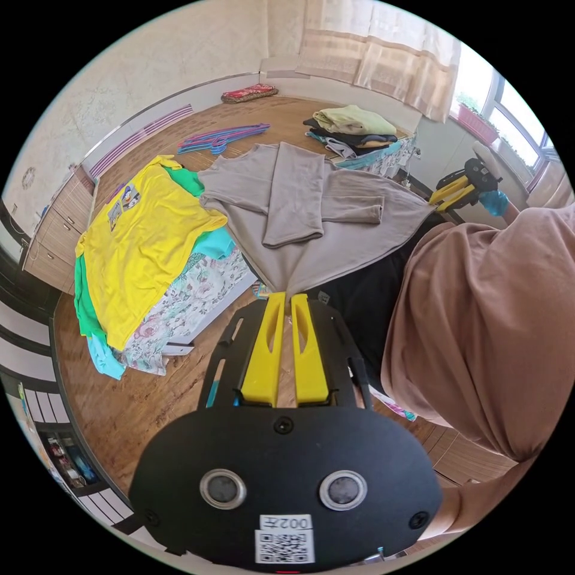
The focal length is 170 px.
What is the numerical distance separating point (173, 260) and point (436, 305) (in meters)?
0.53

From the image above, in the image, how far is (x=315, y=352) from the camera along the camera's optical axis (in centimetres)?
7.8

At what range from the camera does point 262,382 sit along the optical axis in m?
0.07

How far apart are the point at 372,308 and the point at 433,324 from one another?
10.3 cm

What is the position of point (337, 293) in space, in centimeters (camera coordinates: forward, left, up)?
(27.8, -7.8, -0.1)

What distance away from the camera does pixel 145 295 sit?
362 mm

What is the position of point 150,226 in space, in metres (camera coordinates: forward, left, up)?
(0.396, 0.437, 0.209)

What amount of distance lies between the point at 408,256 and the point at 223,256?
0.41 meters

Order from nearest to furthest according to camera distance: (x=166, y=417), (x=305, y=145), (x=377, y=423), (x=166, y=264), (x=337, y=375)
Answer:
1. (x=377, y=423)
2. (x=337, y=375)
3. (x=166, y=264)
4. (x=305, y=145)
5. (x=166, y=417)

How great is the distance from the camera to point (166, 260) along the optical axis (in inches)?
14.43

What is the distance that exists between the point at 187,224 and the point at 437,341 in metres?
0.57

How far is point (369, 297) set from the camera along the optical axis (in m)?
0.26

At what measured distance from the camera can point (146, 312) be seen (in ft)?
1.23

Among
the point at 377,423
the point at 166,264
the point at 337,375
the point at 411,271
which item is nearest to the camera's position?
the point at 377,423

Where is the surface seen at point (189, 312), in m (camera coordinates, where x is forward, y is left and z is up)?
(0.554, 0.370, -0.071)

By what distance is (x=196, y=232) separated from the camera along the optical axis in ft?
1.20

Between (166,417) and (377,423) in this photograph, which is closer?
(377,423)

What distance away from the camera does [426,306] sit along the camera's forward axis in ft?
0.62

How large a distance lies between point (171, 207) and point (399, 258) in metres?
0.61

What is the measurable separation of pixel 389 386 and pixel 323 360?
24.7 centimetres

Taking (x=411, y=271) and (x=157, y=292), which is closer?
(x=411, y=271)

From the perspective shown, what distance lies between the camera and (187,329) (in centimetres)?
60.4

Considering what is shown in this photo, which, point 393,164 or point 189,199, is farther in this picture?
point 393,164
